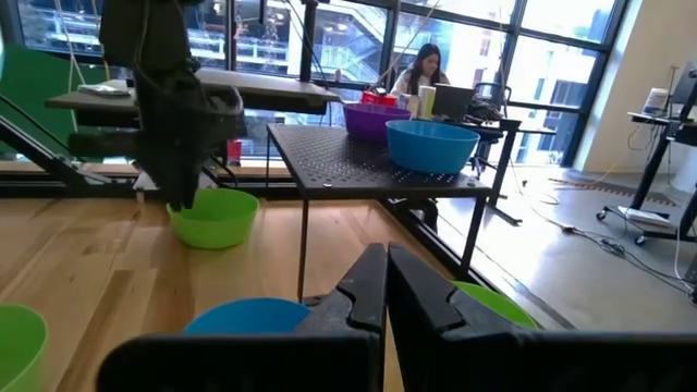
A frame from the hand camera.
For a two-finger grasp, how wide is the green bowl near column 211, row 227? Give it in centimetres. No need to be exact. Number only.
10

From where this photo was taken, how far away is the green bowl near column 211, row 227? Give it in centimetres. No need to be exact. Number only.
45

